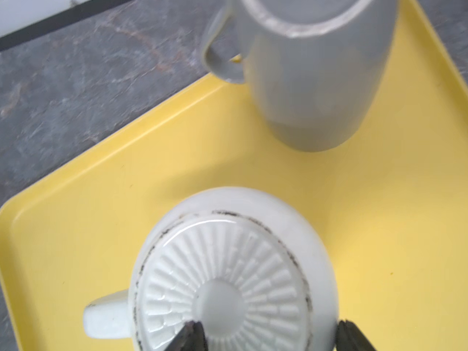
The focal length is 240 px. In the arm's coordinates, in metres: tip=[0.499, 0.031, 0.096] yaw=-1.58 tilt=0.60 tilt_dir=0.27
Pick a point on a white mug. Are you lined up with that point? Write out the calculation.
White mug: pixel (230, 298)
Where the gripper would land if lowered straight down: (267, 333)
Error right in the picture ≈ -0.013 m
Error up in the picture ≈ 0.013 m
Picture right, in the arm's axes = (cos(yaw), sin(yaw)) = (cos(-1.58), sin(-1.58)) = (-0.009, -1.000)
Picture up, in the arm's axes = (-sin(yaw), cos(yaw)) = (1.000, -0.009)
Move = error right × picture right + error up × picture up = -0.013 × (-0.009, -1.000) + 0.013 × (1.000, -0.009) = (0.013, 0.013) m
Goal = tip + move = (0.499, 0.031) + (0.013, 0.013) = (0.512, 0.044) m
Distance to move = √(0.013² + 0.013²) = 0.018 m
Lined up (within 0.02 m)? 0.018 < 0.02, so yes
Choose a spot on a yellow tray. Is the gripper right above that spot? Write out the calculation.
Yellow tray: pixel (420, 242)
Where the gripper would land if lowered straight down: (267, 333)
Error right in the picture ≈ 0.087 m
Error up in the picture ≈ 0.028 m
Picture right, in the arm's axes = (cos(yaw), sin(yaw)) = (cos(-1.58), sin(-1.58)) = (-0.009, -1.000)
Picture up, in the arm's axes = (-sin(yaw), cos(yaw)) = (1.000, -0.009)
Move = error right × picture right + error up × picture up = 0.087 × (-0.009, -1.000) + 0.028 × (1.000, -0.009) = (0.027, -0.087) m
Goal = tip + move = (0.499, 0.031) + (0.027, -0.087) = (0.526, -0.056) m
Distance to move = √(0.027² + (-0.087)²) = 0.091 m
Lined up (within 0.02 m)? 0.091 ≥ 0.02, so no
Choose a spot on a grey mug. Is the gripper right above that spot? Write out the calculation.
Grey mug: pixel (310, 71)
Where the gripper would land if lowered straight down: (267, 333)
Error right in the picture ≈ 0.018 m
Error up in the picture ≈ 0.097 m
Picture right, in the arm's axes = (cos(yaw), sin(yaw)) = (cos(-1.58), sin(-1.58)) = (-0.009, -1.000)
Picture up, in the arm's axes = (-sin(yaw), cos(yaw)) = (1.000, -0.009)
Move = error right × picture right + error up × picture up = 0.018 × (-0.009, -1.000) + 0.097 × (1.000, -0.009) = (0.097, -0.019) m
Goal = tip + move = (0.499, 0.031) + (0.097, -0.019) = (0.596, 0.012) m
Distance to move = √(0.097² + (-0.019)²) = 0.099 m
Lined up (within 0.02 m)? 0.099 ≥ 0.02, so no
